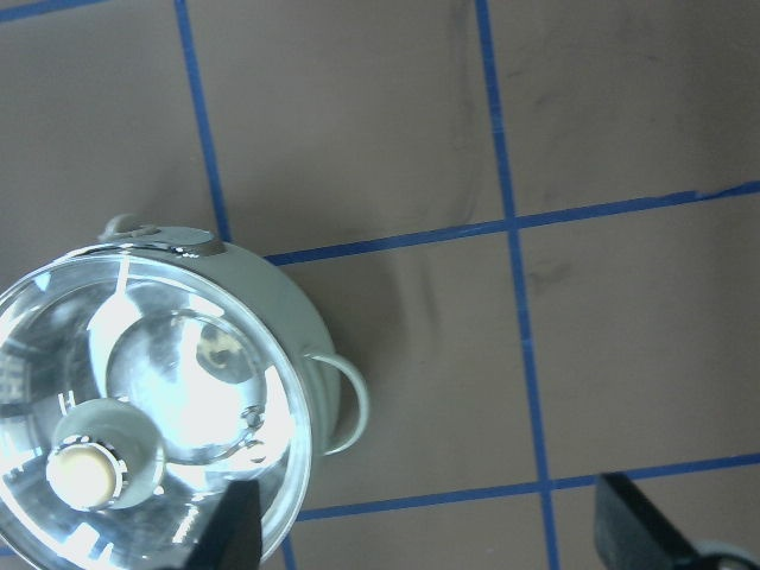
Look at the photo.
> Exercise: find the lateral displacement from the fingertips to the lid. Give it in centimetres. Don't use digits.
Nineteen centimetres left
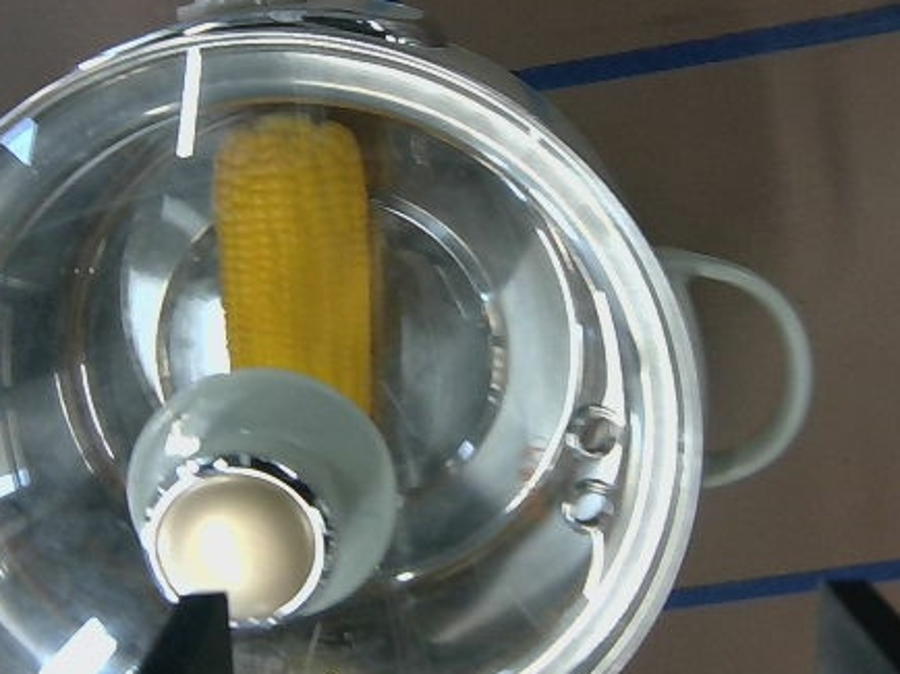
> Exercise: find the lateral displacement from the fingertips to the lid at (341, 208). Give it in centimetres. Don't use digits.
Four centimetres left
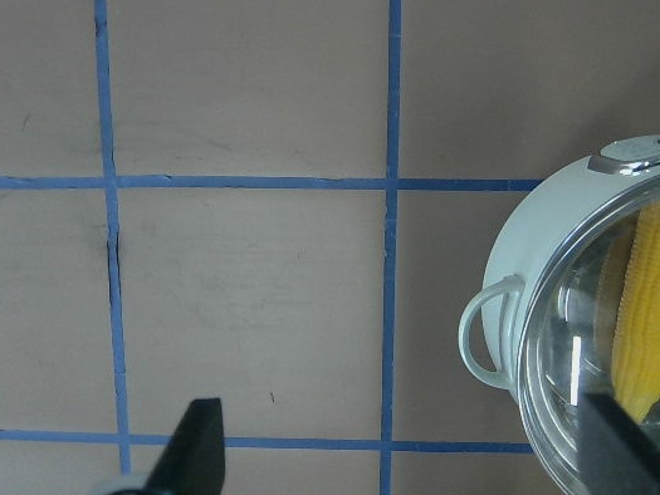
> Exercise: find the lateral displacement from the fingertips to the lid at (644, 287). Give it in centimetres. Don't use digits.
Nineteen centimetres right
